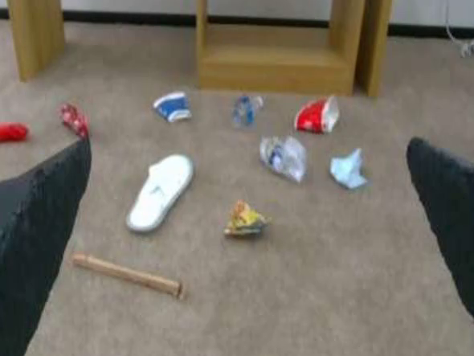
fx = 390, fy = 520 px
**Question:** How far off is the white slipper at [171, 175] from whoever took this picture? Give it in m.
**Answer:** 1.001 meters

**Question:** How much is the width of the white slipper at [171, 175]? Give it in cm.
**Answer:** 9.1 centimeters

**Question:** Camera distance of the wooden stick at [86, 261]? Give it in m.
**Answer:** 0.806 meters

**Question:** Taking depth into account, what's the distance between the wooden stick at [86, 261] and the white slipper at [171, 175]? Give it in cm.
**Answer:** 28.0 centimeters

